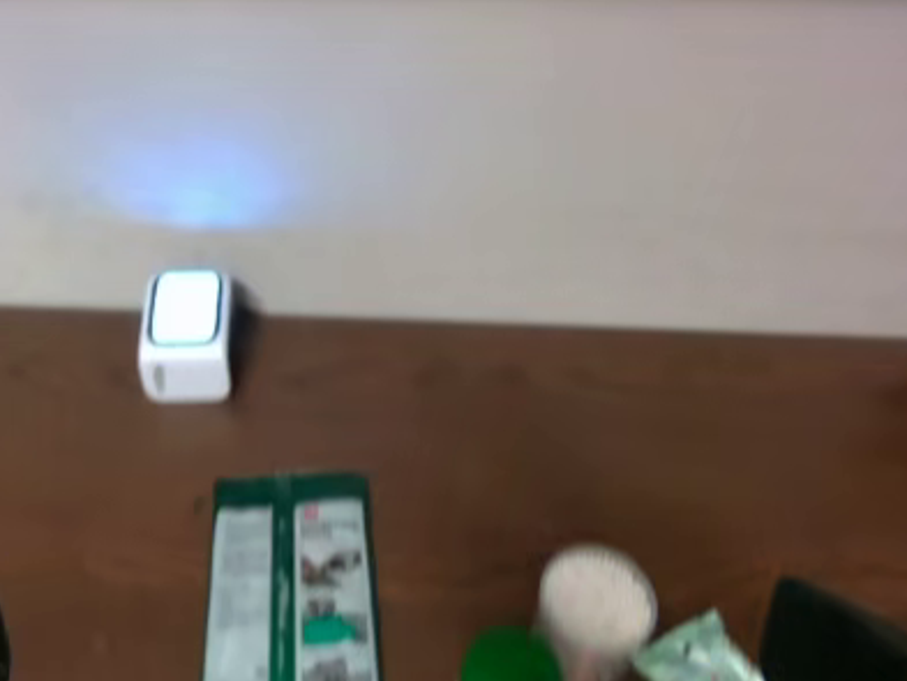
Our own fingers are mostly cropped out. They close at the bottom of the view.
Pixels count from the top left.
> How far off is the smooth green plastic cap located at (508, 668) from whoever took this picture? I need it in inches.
It's 19.2 inches away.
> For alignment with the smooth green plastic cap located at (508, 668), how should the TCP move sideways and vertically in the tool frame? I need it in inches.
Go 3.4 inches right and 12.1 inches down.
